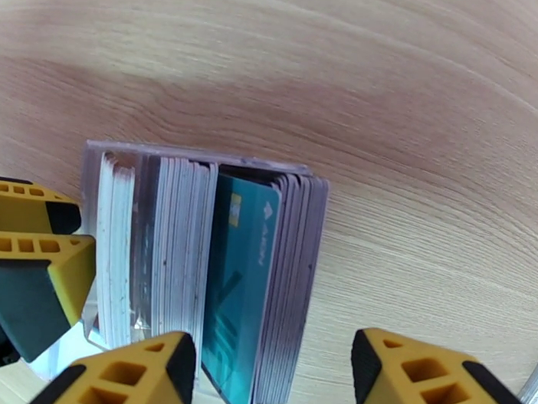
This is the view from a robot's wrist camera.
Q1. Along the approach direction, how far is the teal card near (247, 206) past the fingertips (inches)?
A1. About 1.2 in.

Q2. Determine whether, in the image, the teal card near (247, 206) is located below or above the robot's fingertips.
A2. Above.

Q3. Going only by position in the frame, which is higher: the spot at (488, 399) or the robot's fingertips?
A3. The robot's fingertips.

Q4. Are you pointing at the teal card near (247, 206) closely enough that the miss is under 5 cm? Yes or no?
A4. Yes.

